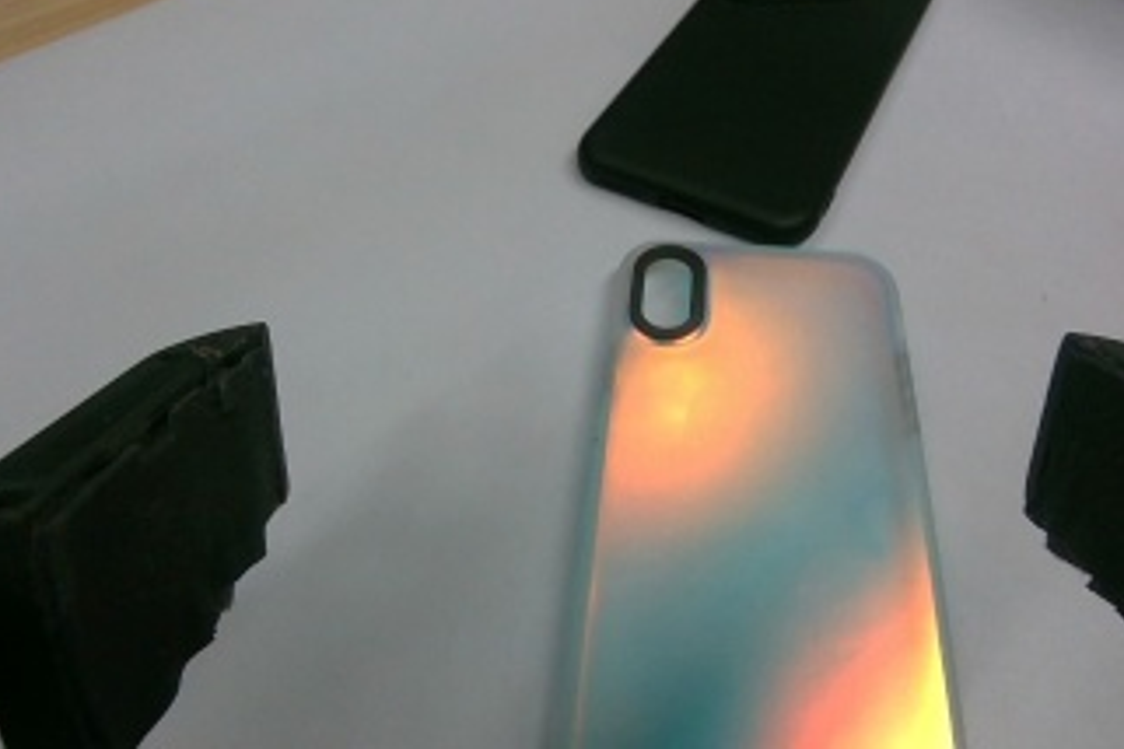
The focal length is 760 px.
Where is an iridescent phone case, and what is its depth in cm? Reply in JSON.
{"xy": [758, 642], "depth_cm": 15.5}
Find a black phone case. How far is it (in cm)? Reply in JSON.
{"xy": [723, 141], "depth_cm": 23.4}
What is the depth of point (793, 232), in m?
0.216
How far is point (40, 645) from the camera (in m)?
0.056
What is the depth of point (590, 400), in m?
0.192
